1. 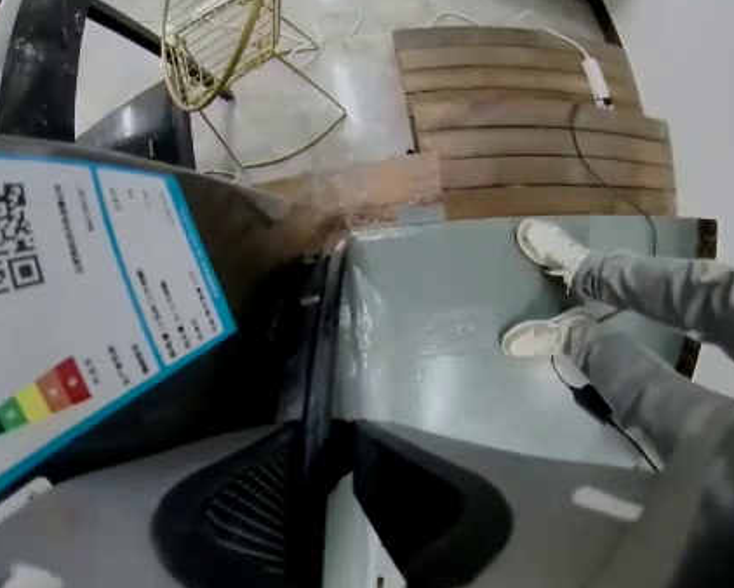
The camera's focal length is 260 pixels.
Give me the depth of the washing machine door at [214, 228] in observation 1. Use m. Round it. It's about 0.08 m away.
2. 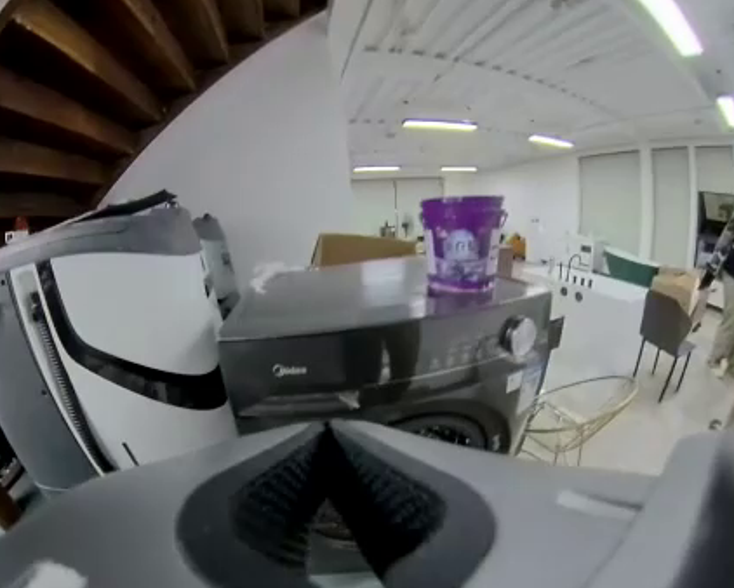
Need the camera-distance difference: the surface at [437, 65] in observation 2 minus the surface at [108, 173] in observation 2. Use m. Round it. Roughly 1.07 m farther from the camera.
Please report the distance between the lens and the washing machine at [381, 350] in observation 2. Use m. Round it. Looks like 0.37 m.
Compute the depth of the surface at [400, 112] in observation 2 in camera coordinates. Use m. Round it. Estimated at 3.40 m.
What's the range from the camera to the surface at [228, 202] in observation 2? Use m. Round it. 1.41 m from the camera.
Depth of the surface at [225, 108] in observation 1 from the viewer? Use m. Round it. Somewhere near 0.84 m.
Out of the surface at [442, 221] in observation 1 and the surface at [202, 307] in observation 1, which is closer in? Closer: the surface at [202, 307] in observation 1
